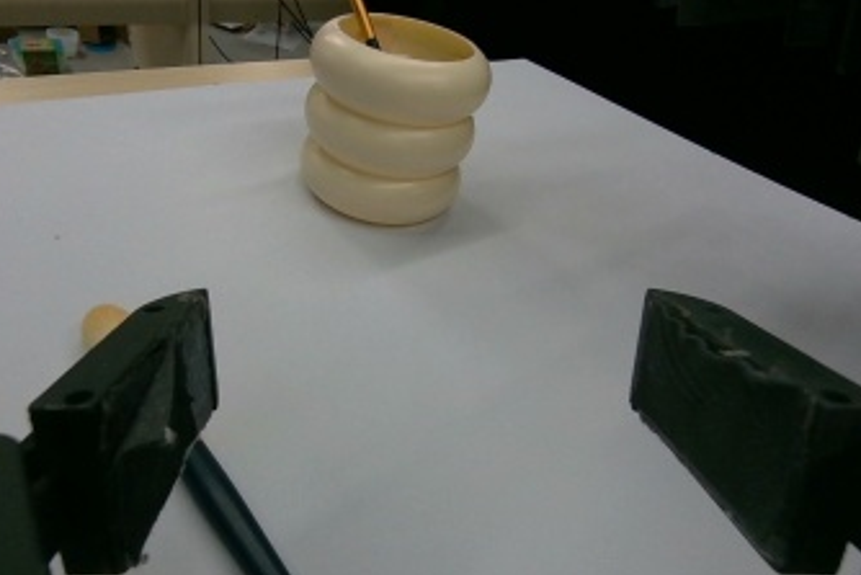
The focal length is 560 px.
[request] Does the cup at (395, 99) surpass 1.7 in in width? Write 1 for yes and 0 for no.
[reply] 1
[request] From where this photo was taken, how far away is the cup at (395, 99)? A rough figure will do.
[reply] 28 cm
